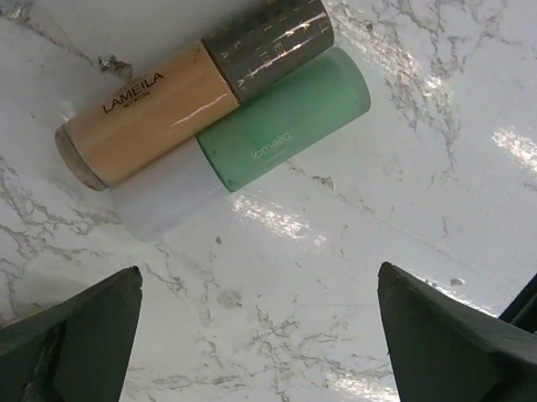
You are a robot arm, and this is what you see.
> From the tips of the fingers, how far is it to the mint-green tube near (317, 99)? Report lengths in centimeters. Leave out the unit.
7.6
> What's the depth to the marble? Report lengths in centimeters. Leave out the unit.
23.1
> left or right of the jaws: the marble
right
